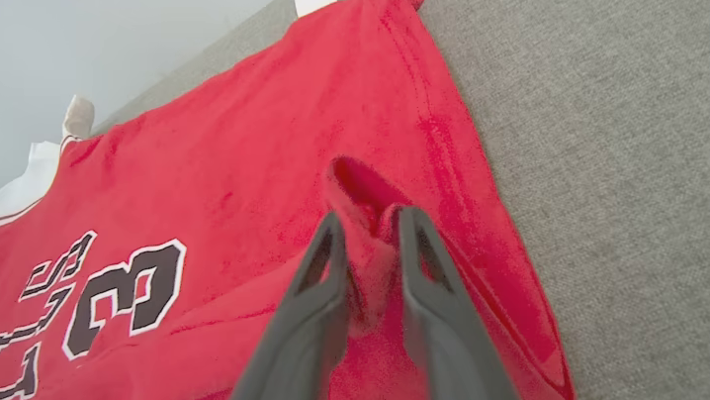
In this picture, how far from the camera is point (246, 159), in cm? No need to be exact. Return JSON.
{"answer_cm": 24}
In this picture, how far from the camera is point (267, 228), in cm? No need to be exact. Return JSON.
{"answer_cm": 20}
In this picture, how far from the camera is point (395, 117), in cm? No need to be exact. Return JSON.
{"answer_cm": 19}
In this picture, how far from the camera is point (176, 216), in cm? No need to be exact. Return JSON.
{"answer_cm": 24}
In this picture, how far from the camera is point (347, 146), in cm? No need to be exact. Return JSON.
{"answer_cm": 20}
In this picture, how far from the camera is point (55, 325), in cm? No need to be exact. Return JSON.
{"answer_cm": 26}
